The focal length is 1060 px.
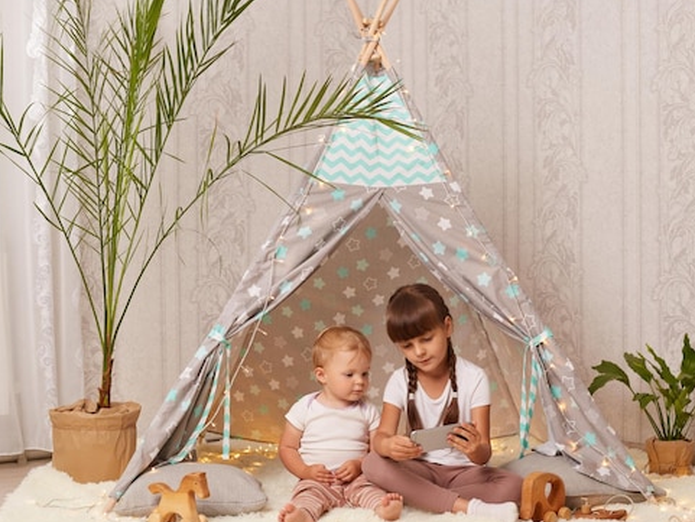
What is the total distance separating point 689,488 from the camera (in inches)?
123

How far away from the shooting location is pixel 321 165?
120 inches

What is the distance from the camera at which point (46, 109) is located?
3742mm

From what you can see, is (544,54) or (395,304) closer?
(395,304)

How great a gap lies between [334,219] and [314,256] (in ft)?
0.40

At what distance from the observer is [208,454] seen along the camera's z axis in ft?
11.8

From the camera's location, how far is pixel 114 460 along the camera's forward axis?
10.9 ft

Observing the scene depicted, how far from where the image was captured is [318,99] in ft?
9.86

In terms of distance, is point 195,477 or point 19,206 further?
point 19,206

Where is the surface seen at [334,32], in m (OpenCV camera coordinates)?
(-0.05, -0.95, 4.44)

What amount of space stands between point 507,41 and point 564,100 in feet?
1.17

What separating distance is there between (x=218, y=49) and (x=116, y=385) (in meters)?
1.37

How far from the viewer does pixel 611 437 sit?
292cm

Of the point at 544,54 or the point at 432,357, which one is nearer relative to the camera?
the point at 432,357

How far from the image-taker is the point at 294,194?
9.99ft

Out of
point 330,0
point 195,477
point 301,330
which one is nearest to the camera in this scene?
point 195,477

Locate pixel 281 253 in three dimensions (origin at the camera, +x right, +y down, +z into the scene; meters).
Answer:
(-0.19, -0.02, 3.00)

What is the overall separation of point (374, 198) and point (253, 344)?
87cm

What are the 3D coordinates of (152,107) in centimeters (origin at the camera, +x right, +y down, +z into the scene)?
(-74, -58, 404)

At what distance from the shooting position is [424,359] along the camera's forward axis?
2.92 metres

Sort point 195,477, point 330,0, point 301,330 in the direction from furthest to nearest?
point 330,0
point 301,330
point 195,477

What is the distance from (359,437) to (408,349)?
30cm

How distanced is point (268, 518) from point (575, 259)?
5.51 ft
